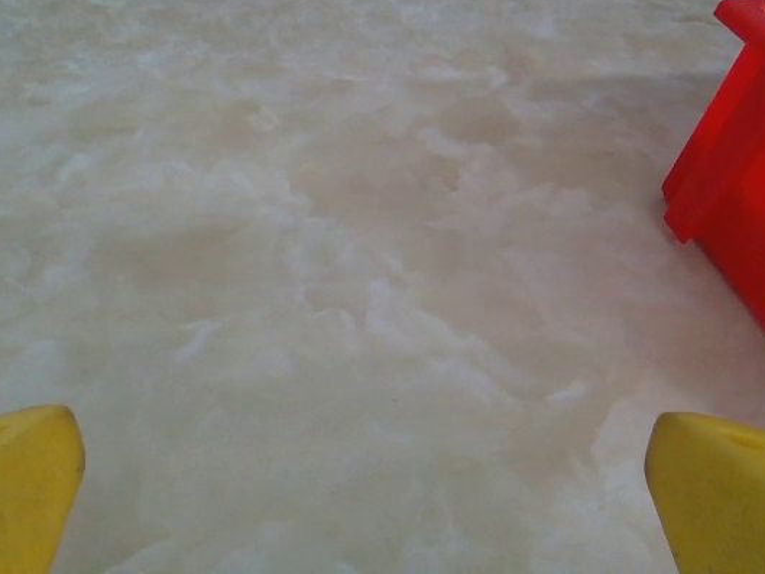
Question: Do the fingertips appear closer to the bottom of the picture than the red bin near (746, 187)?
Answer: yes

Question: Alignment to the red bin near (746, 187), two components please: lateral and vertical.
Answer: 0.125 meters right / 0.004 meters up

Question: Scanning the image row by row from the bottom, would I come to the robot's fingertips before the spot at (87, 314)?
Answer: yes

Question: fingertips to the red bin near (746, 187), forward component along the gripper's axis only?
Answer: 0.103 meters

